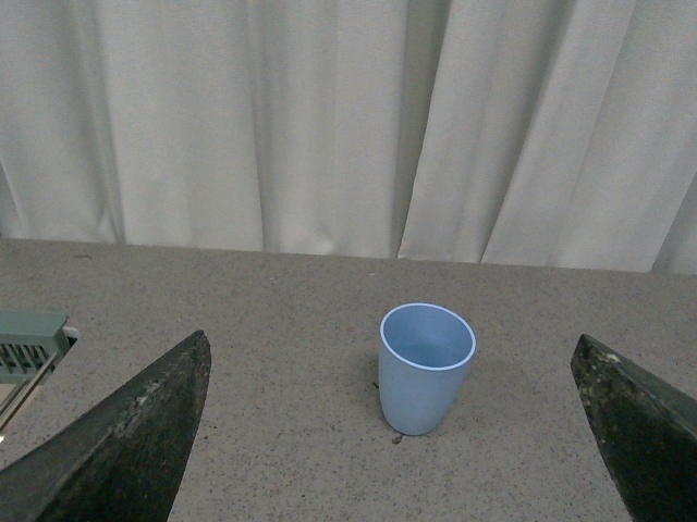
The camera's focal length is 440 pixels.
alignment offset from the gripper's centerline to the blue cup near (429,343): right: 67 mm, then down: 199 mm
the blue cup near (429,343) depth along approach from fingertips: 240 mm
